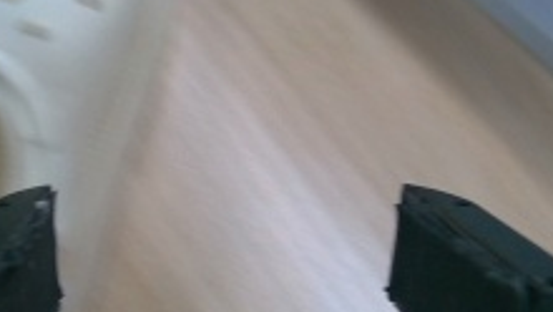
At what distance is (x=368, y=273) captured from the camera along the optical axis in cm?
21.9

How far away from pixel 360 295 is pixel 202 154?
0.084m

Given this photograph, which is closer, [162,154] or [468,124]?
[162,154]

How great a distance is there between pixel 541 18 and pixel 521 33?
1.0 centimetres

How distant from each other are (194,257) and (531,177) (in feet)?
0.461

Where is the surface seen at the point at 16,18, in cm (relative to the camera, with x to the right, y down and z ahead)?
(-8.1, -4.3, 16.1)

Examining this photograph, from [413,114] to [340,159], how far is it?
38 millimetres

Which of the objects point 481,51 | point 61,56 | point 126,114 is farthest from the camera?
point 481,51

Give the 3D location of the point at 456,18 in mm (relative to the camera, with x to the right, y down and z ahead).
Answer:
(79, -61, 268)

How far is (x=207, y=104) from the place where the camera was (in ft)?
0.776

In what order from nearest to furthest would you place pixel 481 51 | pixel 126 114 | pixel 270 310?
pixel 270 310 → pixel 126 114 → pixel 481 51

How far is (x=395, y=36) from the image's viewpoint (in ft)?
0.854

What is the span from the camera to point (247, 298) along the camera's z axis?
0.685ft

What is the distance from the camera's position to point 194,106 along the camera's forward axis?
0.773 feet

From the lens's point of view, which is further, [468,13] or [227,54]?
[468,13]

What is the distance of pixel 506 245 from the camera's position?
0.087 m

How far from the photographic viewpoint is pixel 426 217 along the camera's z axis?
0.097m

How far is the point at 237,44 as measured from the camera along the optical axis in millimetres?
249

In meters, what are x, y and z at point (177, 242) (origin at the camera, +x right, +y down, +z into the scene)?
(-0.040, 0.034, 0.213)

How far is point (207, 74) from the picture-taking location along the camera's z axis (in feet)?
0.794

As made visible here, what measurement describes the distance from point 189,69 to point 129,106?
32 mm

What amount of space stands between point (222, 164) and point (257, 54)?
5.5 centimetres

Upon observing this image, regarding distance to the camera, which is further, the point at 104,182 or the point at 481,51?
the point at 481,51
